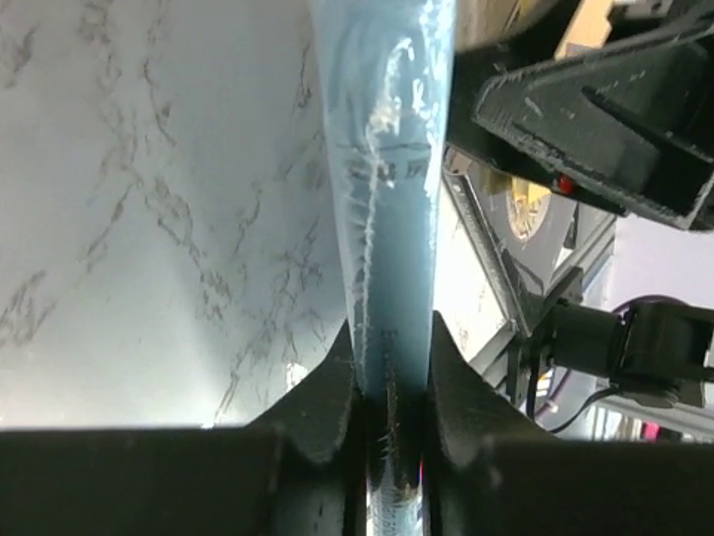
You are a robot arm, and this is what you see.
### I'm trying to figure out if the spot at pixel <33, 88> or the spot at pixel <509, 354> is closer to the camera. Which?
the spot at pixel <33, 88>

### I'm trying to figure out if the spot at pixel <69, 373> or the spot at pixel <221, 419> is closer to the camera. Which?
the spot at pixel <69, 373>

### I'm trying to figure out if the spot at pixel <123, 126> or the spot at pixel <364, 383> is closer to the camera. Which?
the spot at pixel <364, 383>

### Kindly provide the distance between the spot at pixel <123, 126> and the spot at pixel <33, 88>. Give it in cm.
about 2.5 cm

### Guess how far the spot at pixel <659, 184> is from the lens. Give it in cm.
about 18.5 cm

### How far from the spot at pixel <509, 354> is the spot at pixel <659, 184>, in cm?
about 31.4 cm

